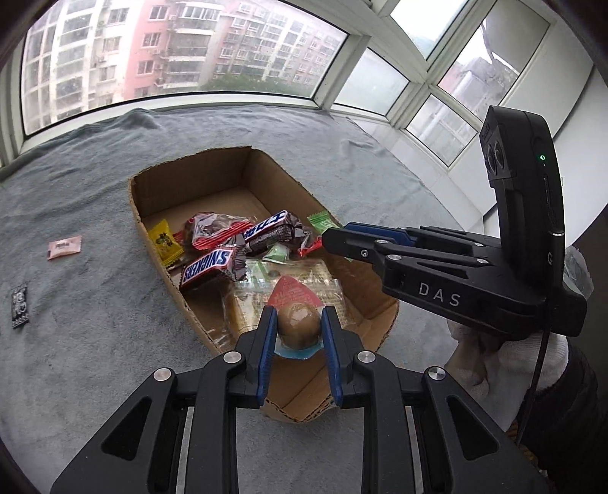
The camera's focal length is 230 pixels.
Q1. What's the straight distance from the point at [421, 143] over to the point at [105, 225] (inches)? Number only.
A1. 58.2

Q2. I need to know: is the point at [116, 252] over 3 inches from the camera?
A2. Yep.

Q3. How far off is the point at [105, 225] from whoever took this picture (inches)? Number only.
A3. 7.7

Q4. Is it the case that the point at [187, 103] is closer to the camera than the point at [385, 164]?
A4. Yep.

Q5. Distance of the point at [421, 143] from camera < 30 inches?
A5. Nope.

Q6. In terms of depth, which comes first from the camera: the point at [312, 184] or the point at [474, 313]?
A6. point at [474, 313]

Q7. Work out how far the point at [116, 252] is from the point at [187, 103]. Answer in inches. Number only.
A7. 15.2

